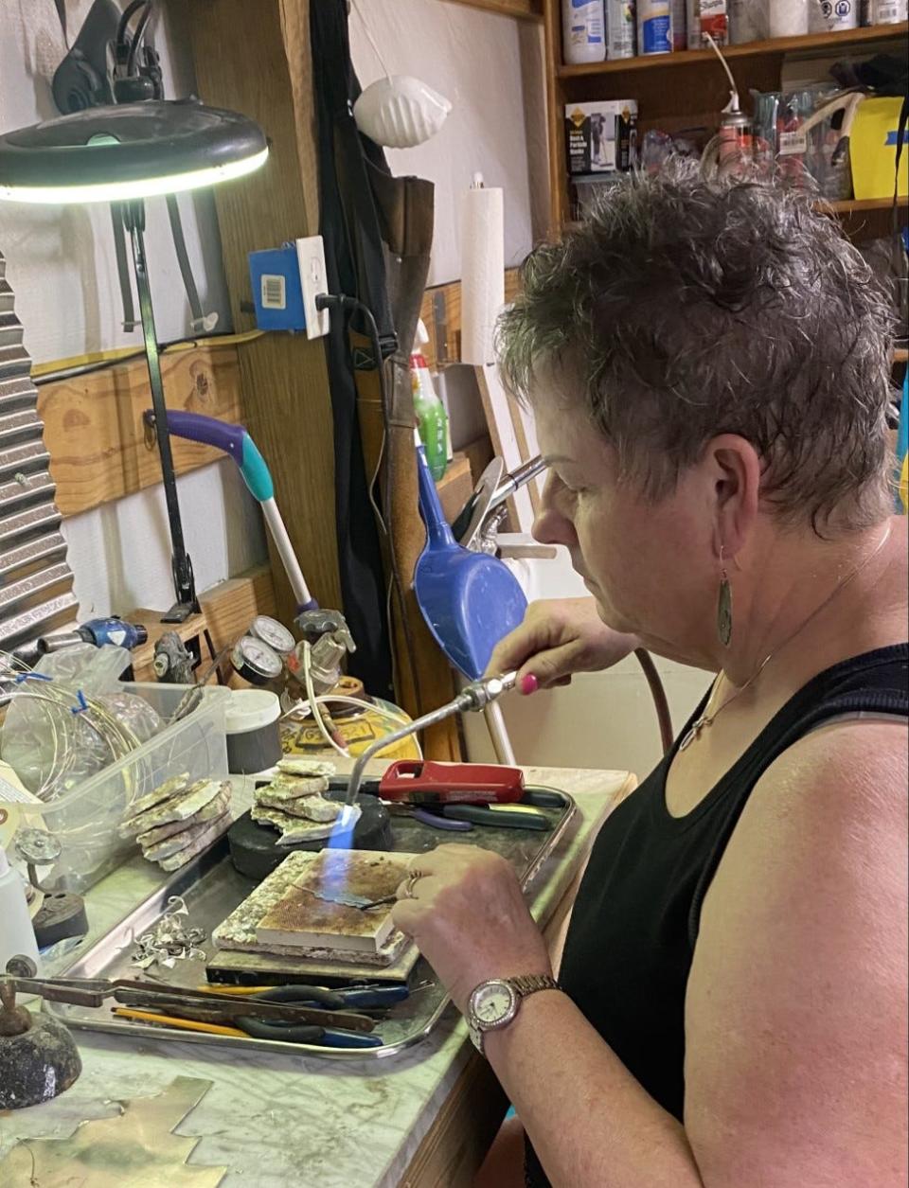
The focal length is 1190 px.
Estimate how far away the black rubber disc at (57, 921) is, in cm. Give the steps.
Edges: (47, 893), (47, 949)
Actual span across the line of sight ≈ 4.7 cm
Span in pixels = 949 − 893 = 56 px
Distance = focal length × actual span / span in pixels = 1190 × 4.7 / 56 = 99.9 cm
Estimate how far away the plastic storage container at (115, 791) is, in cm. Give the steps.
Edges: (45, 870), (225, 725)
Actual span across the line of sight ≈ 22.0 cm
Span in pixels = √((225 − 45)² + (870 − 725)²) = 231 px
Distance = focal length × actual span / span in pixels = 1190 × 22.0 / 231 = 113.3 cm
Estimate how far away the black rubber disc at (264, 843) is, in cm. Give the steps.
Edges: (228, 849), (390, 828)
Actual span across the line of sight ≈ 15.3 cm
Span in pixels = √((390 − 228)² + (849 − 828)²) = 163 px
Distance = focal length × actual span / span in pixels = 1190 × 15.3 / 163 = 111.7 cm
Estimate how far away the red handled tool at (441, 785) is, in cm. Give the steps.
Edges: (378, 782), (524, 782)
Actual span across the line of sight ≈ 14.7 cm
Span in pixels = 524 − 378 = 146 px
Distance = focal length × actual span / span in pixels = 1190 × 14.7 / 146 = 119.8 cm
